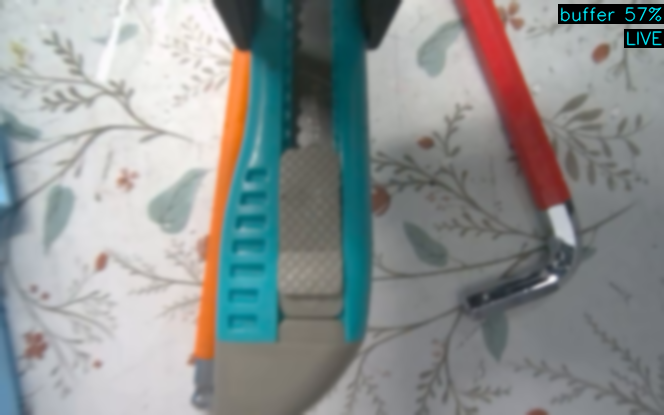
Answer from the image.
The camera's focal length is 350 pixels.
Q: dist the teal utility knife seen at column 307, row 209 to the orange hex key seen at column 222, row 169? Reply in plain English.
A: The teal utility knife seen at column 307, row 209 and the orange hex key seen at column 222, row 169 are 83 millimeters apart.
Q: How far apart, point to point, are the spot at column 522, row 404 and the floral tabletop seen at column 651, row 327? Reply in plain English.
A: The straight-line distance between the spot at column 522, row 404 and the floral tabletop seen at column 651, row 327 is 57 millimeters.
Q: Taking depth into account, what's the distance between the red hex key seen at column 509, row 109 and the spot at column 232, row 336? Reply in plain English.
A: A straight line from the red hex key seen at column 509, row 109 to the spot at column 232, row 336 would be 130 millimeters long.
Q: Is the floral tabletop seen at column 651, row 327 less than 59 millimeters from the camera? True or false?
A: False
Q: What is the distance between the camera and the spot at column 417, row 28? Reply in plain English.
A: Measured from the camera, the spot at column 417, row 28 is 157 millimeters away.
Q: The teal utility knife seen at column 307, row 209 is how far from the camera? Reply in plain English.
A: From where the picture was taken, the teal utility knife seen at column 307, row 209 is about 77 millimeters away.
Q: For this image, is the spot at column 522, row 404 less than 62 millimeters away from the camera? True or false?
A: False
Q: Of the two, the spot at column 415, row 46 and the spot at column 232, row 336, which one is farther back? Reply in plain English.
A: As for the spot at column 415, row 46 and the spot at column 232, row 336, the farther away is the spot at column 415, row 46.
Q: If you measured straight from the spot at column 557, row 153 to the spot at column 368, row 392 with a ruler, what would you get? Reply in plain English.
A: Going straight from the spot at column 557, row 153 to the spot at column 368, row 392 covers 120 millimeters.
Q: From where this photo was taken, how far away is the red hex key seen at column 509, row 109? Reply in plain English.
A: The camera sees the red hex key seen at column 509, row 109 at a depth of 145 millimeters.
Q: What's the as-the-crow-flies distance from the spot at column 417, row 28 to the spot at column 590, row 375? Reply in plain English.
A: The actual distance between the spot at column 417, row 28 and the spot at column 590, row 375 is close to 150 millimeters.
